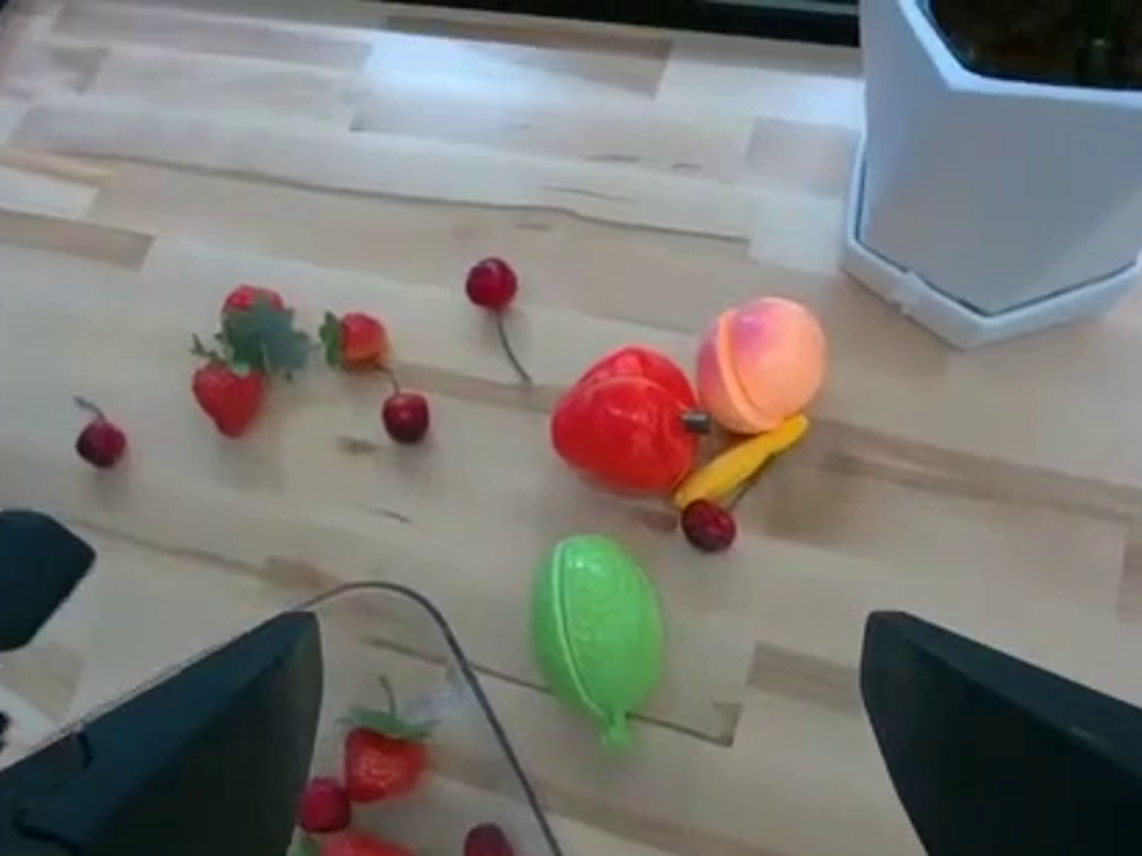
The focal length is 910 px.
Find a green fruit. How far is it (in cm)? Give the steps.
Location: (598, 626)
Edges: (596, 535), (596, 721)
Size in pixels = 721 − 535 = 186 px
True size ≈ 7.0 cm
Distance = focal length × true size / size in pixels = 910 × 7.0 / 186 = 34.2 cm
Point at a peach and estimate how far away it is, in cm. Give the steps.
Location: (759, 357)
Edges: (761, 298), (761, 432)
Size in pixels = 432 − 298 = 134 px
True size ≈ 5.6 cm
Distance = focal length × true size / size in pixels = 910 × 5.6 / 134 = 38.0 cm
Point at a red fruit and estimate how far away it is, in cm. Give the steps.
Location: (626, 418)
Edges: (583, 375), (681, 473)
Size in pixels = √((681 − 583)² + (473 − 375)²) = 139 px
True size ≈ 5.6 cm
Distance = focal length × true size / size in pixels = 910 × 5.6 / 139 = 36.7 cm
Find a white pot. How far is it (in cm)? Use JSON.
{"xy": [1065, 168], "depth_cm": 29.3}
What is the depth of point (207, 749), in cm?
7.4
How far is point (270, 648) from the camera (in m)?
0.093
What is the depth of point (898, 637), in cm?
10.0
